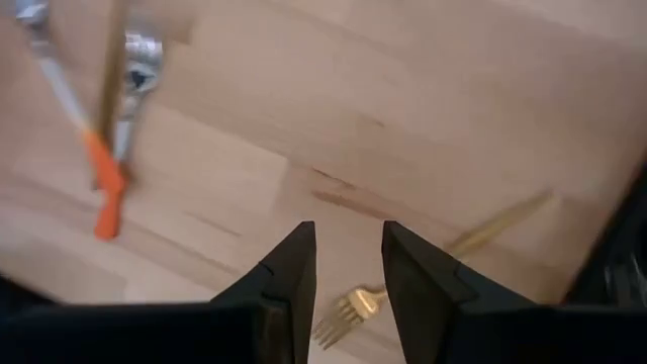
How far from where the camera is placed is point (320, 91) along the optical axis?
0.225 meters

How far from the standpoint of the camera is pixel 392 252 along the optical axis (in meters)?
0.098

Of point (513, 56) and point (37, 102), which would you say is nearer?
point (513, 56)

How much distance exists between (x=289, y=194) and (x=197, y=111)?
0.302ft

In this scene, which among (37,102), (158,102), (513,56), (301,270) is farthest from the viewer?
(37,102)

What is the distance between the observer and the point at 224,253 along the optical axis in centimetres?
25.8

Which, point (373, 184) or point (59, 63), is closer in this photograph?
point (373, 184)

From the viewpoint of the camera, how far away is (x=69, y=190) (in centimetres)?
27.6

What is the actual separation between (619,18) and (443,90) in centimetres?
10.1

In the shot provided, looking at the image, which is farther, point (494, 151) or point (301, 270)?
point (494, 151)

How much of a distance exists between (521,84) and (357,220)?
13.6cm

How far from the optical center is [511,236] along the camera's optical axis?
217 millimetres

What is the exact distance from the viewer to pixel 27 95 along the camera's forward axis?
0.267 metres

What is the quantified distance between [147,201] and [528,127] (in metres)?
0.281

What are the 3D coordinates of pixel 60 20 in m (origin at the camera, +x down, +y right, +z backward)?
(-0.125, -0.201, -0.251)

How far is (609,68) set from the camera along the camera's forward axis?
0.192 meters

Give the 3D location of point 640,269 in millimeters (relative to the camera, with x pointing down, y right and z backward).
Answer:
(51, 186, -191)

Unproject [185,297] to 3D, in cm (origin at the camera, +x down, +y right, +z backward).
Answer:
(9.6, -11.4, -27.3)

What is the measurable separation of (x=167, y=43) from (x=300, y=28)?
0.100m

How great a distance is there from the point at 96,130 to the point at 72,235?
0.097m

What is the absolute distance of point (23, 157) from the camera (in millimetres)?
279

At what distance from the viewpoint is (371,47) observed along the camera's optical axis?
0.214 metres

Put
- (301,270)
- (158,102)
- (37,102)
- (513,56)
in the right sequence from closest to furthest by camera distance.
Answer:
(301,270) → (513,56) → (158,102) → (37,102)
